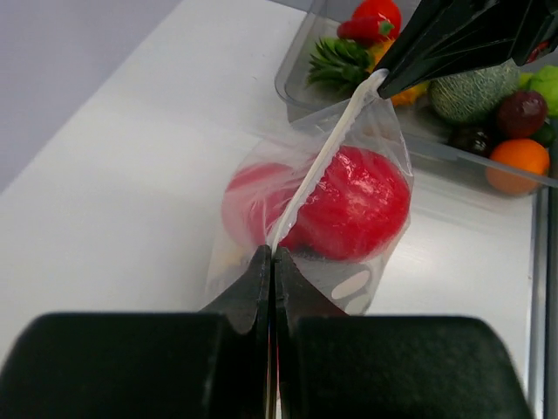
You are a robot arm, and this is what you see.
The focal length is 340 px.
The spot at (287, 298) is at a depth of 9.0 cm.
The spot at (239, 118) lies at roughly 54.3 cm from the camera.
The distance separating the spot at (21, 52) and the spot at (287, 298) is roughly 51.0 cm.
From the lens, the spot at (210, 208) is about 46.7 cm away.
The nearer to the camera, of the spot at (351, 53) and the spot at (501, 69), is the spot at (501, 69).
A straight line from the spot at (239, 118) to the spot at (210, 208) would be 16.6 cm long.
